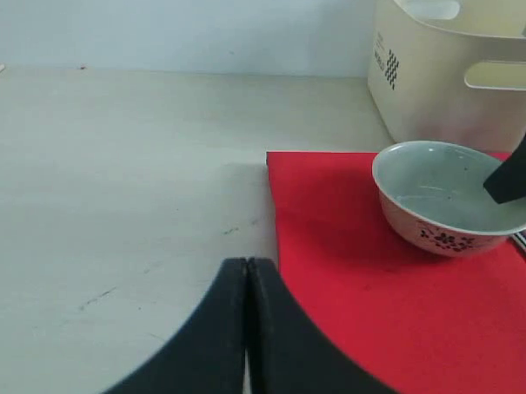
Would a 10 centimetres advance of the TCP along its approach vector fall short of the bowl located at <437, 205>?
yes

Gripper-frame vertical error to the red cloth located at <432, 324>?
down: 13.0 centimetres

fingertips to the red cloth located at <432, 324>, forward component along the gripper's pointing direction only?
14.4 centimetres

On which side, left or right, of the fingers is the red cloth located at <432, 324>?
right

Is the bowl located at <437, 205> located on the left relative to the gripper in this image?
no

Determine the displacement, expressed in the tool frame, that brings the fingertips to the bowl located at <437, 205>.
right: 17.3 centimetres, down: 9.1 centimetres and forward: 25.7 centimetres

